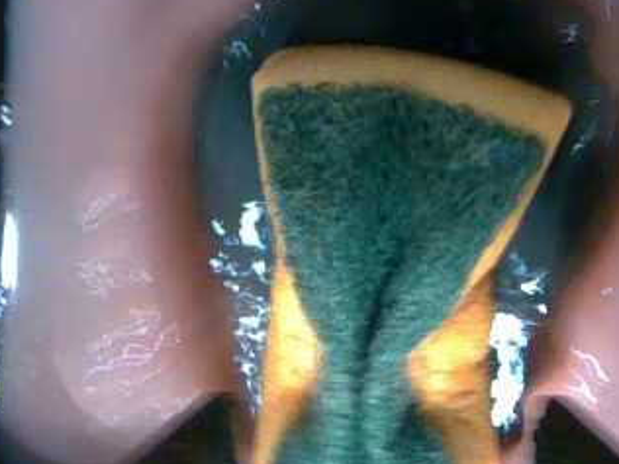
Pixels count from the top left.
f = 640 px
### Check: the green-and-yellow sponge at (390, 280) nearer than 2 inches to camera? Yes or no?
no

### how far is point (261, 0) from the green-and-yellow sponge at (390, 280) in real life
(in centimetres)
roughly 5.6 centimetres

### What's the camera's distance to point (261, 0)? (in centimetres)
roughly 11.5 centimetres

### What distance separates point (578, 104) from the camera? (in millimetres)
roughly 110 millimetres

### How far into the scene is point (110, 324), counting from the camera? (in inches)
roughly 5.8 inches

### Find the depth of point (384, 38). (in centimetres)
roughly 11.3 centimetres

